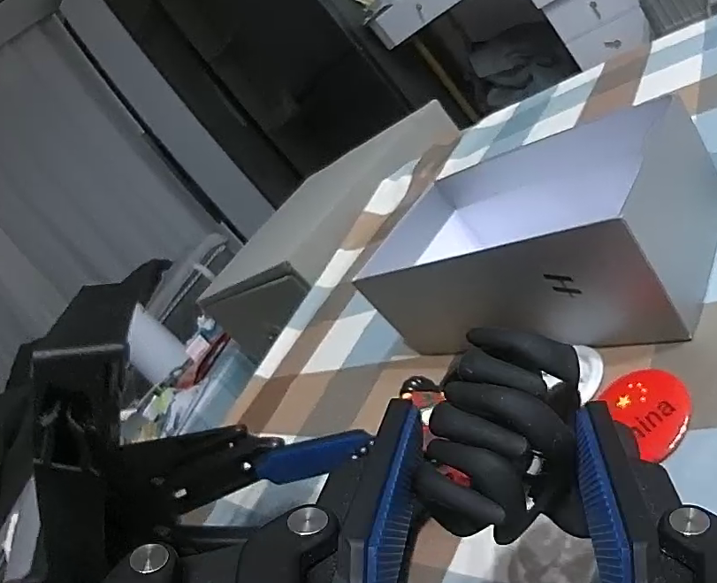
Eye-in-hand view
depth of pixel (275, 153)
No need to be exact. 2.8 metres.
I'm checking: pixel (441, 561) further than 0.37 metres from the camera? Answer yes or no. No.
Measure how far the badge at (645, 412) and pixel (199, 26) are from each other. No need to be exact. 2.8 metres.
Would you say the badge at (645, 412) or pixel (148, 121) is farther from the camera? Pixel (148, 121).
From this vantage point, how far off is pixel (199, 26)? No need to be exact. 2.4 metres.
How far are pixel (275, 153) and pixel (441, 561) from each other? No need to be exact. 2.8 metres.
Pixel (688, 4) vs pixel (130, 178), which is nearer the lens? Pixel (688, 4).
